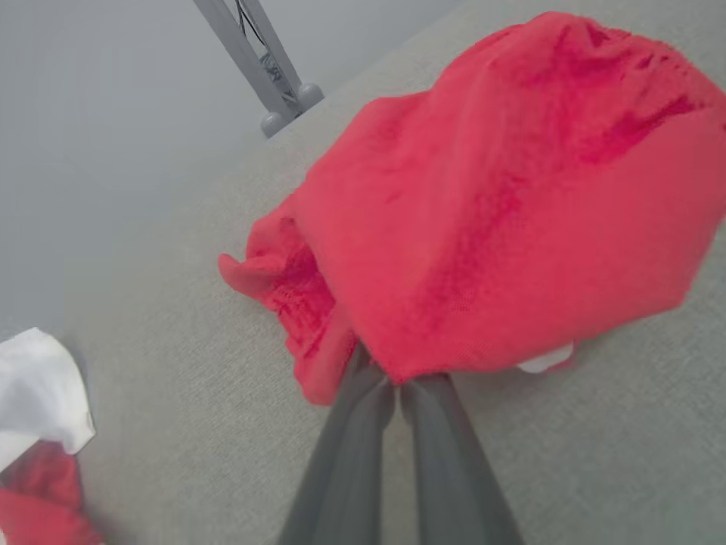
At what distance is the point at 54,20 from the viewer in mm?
426

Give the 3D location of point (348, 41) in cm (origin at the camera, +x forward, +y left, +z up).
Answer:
(60.8, 2.3, 37.1)

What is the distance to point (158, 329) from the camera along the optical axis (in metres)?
0.278

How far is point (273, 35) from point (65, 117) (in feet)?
0.954

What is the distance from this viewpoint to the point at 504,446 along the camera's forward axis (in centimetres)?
16.2

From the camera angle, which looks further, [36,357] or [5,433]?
[36,357]

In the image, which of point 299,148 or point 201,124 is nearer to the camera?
point 299,148

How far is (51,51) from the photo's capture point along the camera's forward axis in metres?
0.441

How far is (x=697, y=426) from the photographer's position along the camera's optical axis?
0.139 metres

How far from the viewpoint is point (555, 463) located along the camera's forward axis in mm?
152

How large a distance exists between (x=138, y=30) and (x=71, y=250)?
33.5 cm

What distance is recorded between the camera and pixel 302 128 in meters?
0.346

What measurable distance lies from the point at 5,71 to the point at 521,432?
24.32 inches

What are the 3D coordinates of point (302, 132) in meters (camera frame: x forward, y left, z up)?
(0.342, 0.054, 0.125)

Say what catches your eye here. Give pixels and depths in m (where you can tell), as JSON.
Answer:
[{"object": "grey table", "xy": [712, 438], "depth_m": 0.136}, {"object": "red garment", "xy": [516, 197]}]

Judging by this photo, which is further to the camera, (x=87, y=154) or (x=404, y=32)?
(x=404, y=32)

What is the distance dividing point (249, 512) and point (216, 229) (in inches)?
8.17

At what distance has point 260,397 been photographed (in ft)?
0.713
